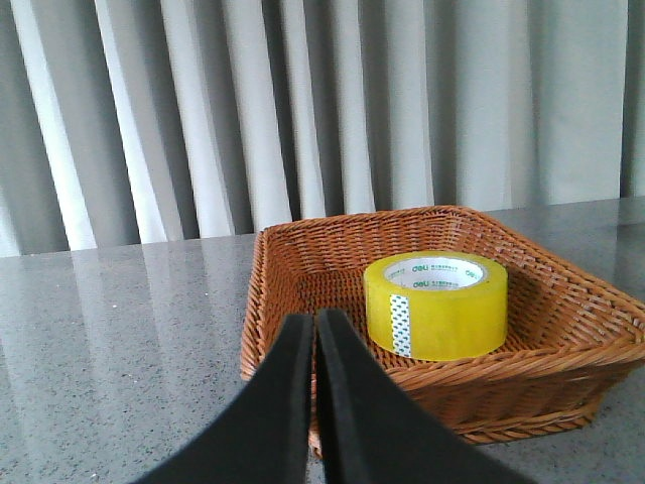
How far away from the viewer does the spot at (47, 335) sit?
Answer: 488 mm
How far away from the viewer does the spot at (115, 104) sit?
Answer: 769 mm
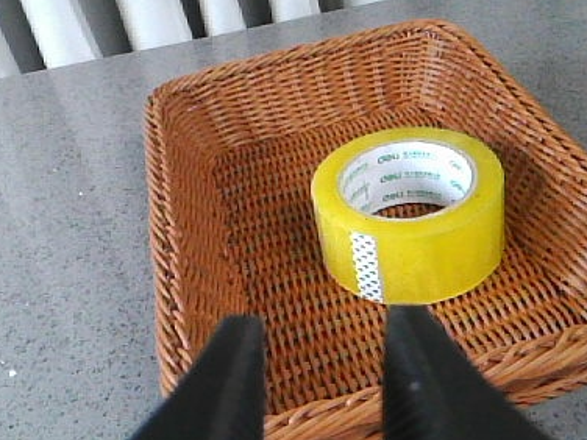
How far away from the viewer does the spot at (164, 337) sit?
Answer: 357 mm
How far away from the viewer does the spot at (570, 63) sit?
Answer: 620 mm
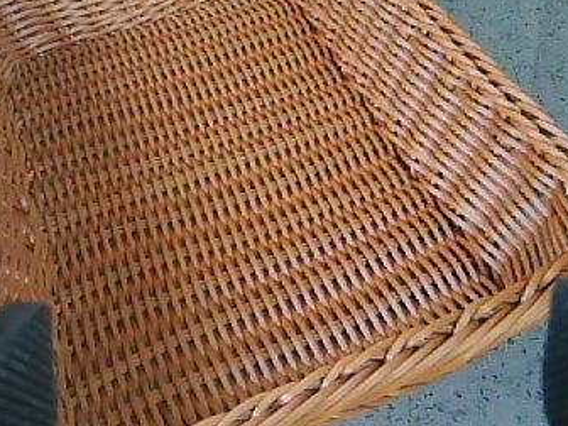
How far away from the viewer does the spot at (425, 43) sit?
Answer: 372 mm
How far away from the viewer does the spot at (212, 156) sit?
Answer: 404 mm
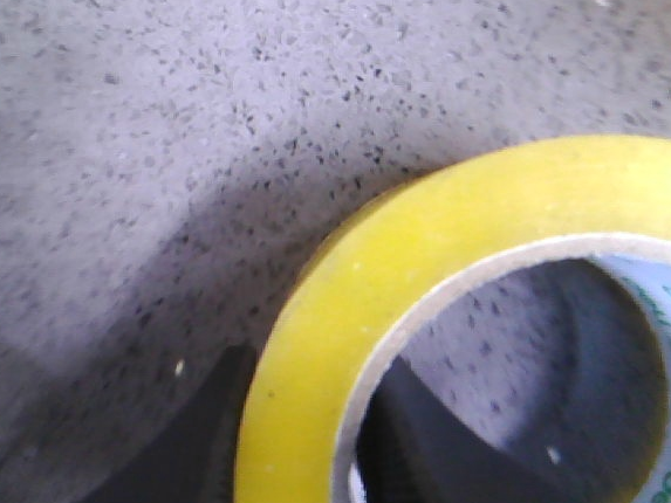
How far away from the viewer does the spot at (12, 429) sit?
Answer: 138 mm
How far away from the viewer does the spot at (360, 373) sit?
Answer: 82 mm
